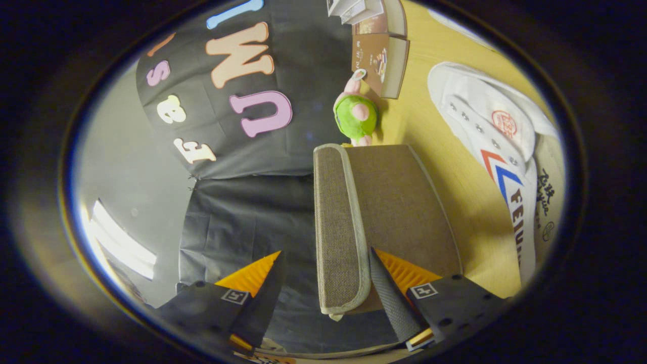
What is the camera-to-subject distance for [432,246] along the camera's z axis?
0.154 meters

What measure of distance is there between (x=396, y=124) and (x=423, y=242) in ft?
0.906

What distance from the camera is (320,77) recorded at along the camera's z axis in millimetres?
569

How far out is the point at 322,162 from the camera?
22.5 centimetres

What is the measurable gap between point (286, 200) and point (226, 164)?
0.550m

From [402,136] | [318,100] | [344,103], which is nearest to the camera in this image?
[402,136]

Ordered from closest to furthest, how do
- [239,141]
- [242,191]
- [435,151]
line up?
[435,151], [239,141], [242,191]

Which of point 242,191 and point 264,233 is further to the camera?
point 242,191

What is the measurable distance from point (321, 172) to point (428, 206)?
152mm

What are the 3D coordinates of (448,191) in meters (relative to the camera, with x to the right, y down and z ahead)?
(0.173, 0.005, 0.193)

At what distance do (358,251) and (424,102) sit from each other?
10.26 inches

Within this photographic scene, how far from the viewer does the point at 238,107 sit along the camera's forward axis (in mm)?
667

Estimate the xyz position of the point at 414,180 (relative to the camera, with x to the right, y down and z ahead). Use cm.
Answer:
(12.5, -1.3, 21.5)

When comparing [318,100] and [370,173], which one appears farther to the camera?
[318,100]

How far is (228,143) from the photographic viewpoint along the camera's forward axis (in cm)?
87.1

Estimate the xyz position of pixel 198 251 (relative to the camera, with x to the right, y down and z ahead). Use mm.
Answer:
(-883, 497, 801)

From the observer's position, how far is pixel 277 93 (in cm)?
63.0

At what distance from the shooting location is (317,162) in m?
0.230

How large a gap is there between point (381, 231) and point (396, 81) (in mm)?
299

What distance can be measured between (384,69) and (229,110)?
807 mm

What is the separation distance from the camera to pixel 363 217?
7.00 inches

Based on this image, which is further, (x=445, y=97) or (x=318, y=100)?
(x=318, y=100)

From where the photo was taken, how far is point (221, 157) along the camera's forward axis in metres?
0.963
